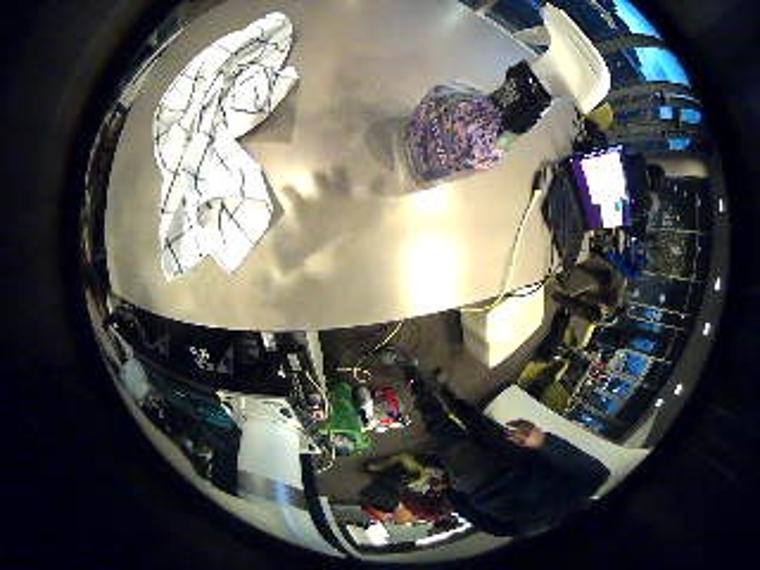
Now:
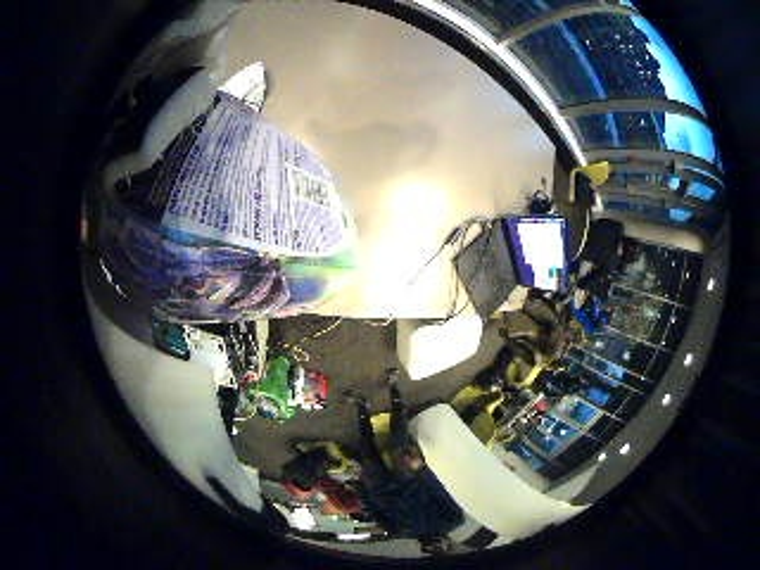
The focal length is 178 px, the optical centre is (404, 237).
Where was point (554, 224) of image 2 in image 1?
[614, 153]
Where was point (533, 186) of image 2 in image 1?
[570, 130]
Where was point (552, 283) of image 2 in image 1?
[619, 218]
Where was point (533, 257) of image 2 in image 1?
[598, 195]
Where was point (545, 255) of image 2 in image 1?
[609, 188]
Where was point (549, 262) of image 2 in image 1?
[614, 195]
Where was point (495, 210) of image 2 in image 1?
[556, 153]
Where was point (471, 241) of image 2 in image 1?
[549, 186]
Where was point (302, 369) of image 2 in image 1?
[367, 390]
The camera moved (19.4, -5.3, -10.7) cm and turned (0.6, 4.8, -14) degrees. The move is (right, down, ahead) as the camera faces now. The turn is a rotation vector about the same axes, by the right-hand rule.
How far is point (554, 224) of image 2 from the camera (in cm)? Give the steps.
Same point in image 1: (614, 153)
Lens distortion: too large to triangulate
Depth by eye ≈ 44.5 cm
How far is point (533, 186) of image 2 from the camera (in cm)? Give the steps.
Same point in image 1: (570, 130)
Lens distortion: too large to triangulate
Depth by eye ≈ 69.6 cm
